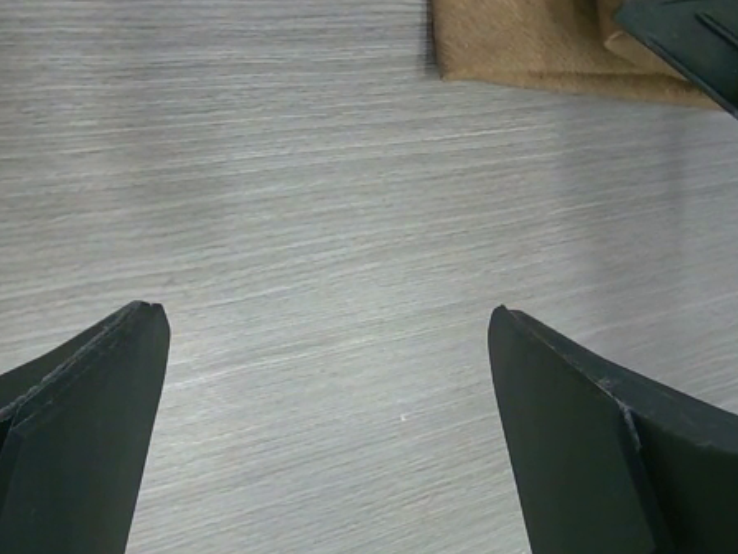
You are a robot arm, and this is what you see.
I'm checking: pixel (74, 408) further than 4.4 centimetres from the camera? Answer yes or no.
yes
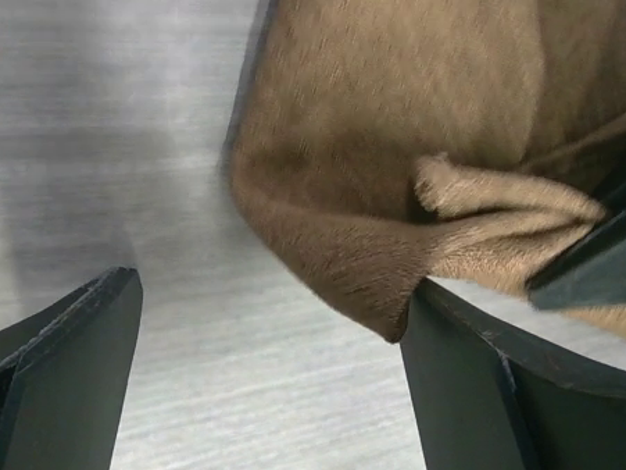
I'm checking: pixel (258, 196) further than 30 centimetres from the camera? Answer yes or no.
no
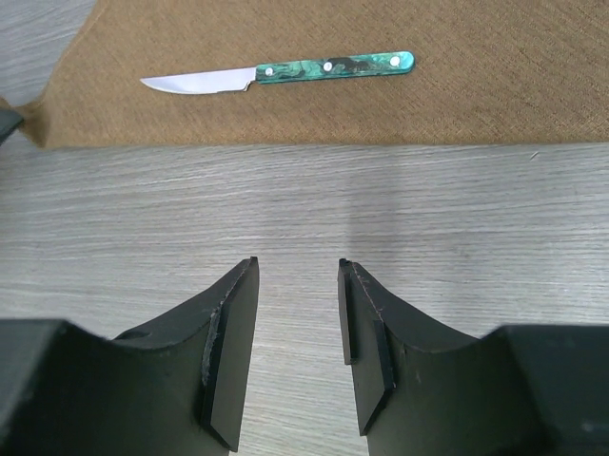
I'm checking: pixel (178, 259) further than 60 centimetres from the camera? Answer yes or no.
no
